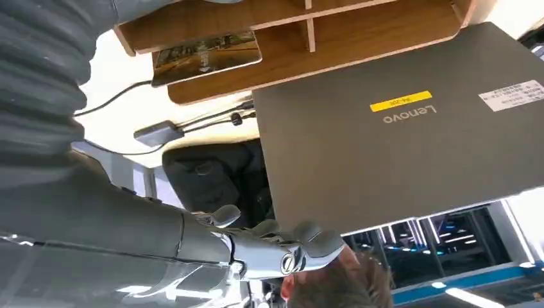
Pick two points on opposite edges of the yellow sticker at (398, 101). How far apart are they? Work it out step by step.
Actual size ≈ 7.7 cm
Edges: (370, 108), (430, 94)
Size in the image = sqrt((430 - 370)^2 + (108 - 94)^2) = 62 px
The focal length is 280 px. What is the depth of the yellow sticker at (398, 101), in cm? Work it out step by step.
Depth = focal length * actual size / size in the image = 280 * 7.7 / 62 = 34.8 cm
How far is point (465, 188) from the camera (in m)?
0.275
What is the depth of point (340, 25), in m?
0.191
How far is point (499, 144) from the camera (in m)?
0.295
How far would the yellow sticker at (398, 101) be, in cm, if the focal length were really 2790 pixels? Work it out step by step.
Depth = focal length * actual size / size in the image = 2790 * 7.7 / 62 = 346.5 cm
